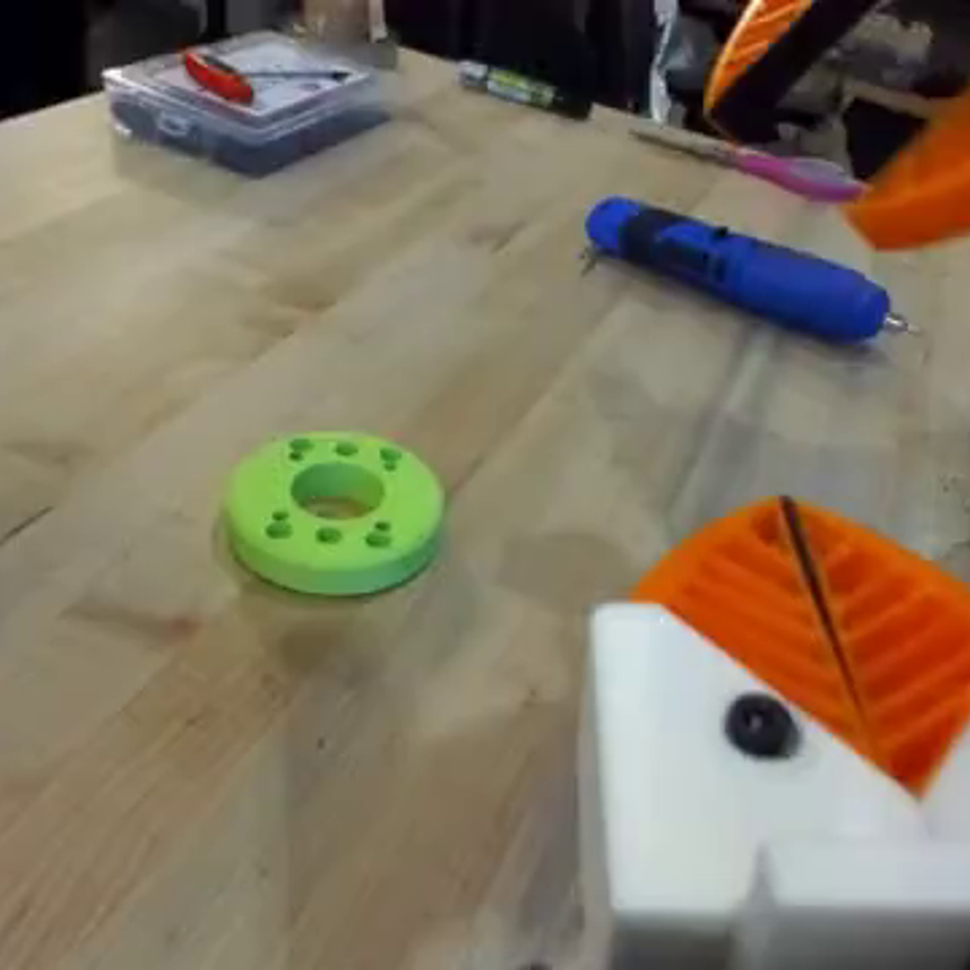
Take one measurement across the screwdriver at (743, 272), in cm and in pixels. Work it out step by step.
Physical span ≈ 4.3 cm
Edges: (733, 306), (755, 239)
Span in pixels = √((755 - 733)² + (306 - 239)²) = 71 px
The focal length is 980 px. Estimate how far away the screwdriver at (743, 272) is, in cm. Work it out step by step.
Distance = focal length · physical span / span in pixels = 980 · 4.3 / 71 = 59.4 cm
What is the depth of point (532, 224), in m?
0.695
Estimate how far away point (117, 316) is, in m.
0.514
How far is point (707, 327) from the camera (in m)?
0.616
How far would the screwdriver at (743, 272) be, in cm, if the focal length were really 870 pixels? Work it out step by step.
Distance = focal length · physical span / span in pixels = 870 · 4.3 / 71 = 52.7 cm
